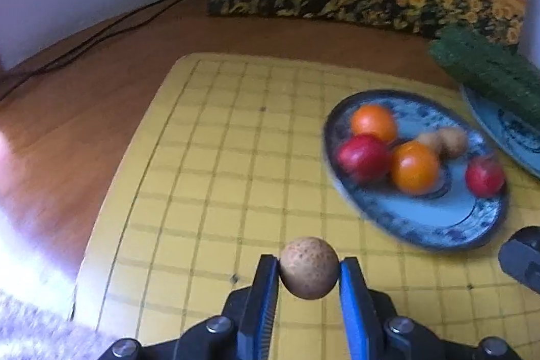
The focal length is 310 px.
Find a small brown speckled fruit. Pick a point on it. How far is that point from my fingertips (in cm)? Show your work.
Where the fingertips would meet: at (304, 265), depth ≈ 13.1 cm
Small brown speckled fruit: at (308, 268), depth ≈ 10.9 cm
Forward = object depth - fingertip depth = 10.9 - 13.1 = -2.2 cm
Right of the fingertips ≈ 0.2 cm
Down from the fingertips ≈ -0.5 cm
Distance = √(forward² + right² + down²) = √((-2.2)² + 0.2² + (-0.5)²) = 2.3 cm
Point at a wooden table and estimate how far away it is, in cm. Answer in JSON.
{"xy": [64, 122], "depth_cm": 20.5}
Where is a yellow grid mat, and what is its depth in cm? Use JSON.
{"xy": [227, 168], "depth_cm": 19.7}
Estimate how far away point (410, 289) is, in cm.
16.4
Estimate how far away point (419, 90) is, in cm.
28.8
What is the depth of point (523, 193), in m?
0.225
